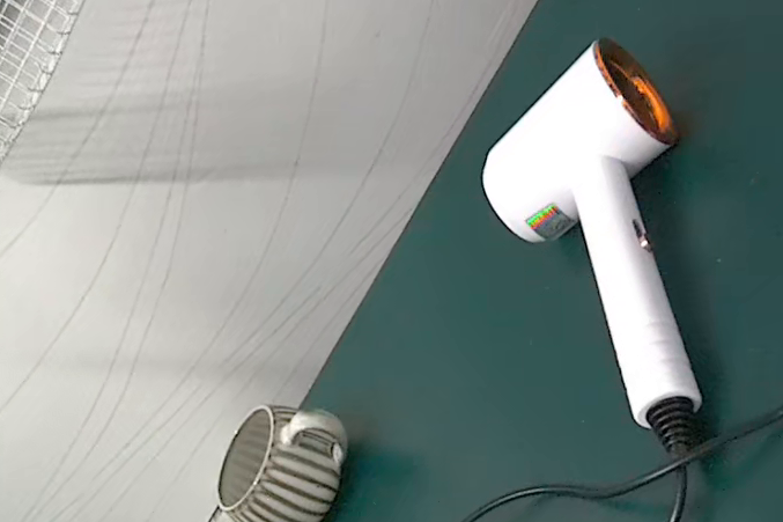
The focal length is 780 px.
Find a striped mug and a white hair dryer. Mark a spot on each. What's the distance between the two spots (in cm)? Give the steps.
Striped mug: pixel (286, 451), depth: about 62.1 cm
White hair dryer: pixel (593, 129), depth: about 47.3 cm
Offset in the image plane: about 29.3 cm
Depth offset = 62.1 - 47.3 = 14.8 cm
Total distance = sqrt(offset in the image plane^2 + depth offset^2) = sqrt(29.3^2 + 14.8^2) = 32.8 cm
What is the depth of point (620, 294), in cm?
42.9
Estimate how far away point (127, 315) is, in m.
0.731
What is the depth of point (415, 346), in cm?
66.0
